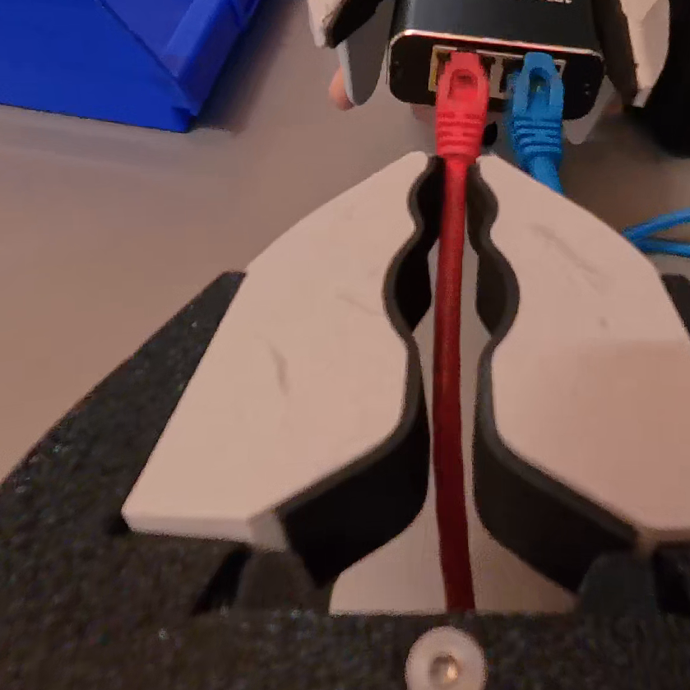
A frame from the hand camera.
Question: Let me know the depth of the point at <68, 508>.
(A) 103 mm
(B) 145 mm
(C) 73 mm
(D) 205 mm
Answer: C

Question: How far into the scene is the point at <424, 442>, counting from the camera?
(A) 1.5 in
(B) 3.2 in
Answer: B

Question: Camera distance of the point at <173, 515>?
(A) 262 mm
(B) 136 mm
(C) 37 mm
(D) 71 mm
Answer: D

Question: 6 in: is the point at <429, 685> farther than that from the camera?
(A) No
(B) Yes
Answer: A

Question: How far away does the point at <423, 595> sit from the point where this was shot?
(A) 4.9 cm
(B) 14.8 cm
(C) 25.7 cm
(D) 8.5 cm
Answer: C

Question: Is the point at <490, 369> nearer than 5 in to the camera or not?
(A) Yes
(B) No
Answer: A

